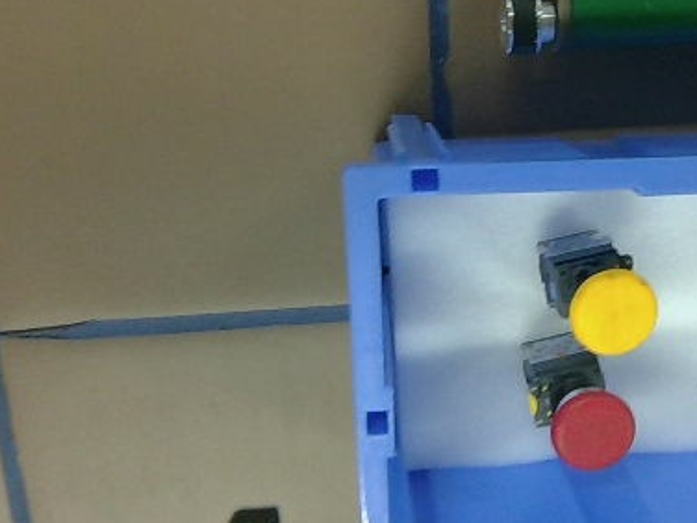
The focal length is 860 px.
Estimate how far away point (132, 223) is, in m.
0.436
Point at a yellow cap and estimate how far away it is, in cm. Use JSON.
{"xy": [612, 308], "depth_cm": 38.2}
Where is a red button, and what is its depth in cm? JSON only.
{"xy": [592, 423], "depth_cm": 40.9}
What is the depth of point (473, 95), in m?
0.443
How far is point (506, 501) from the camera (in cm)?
43.4
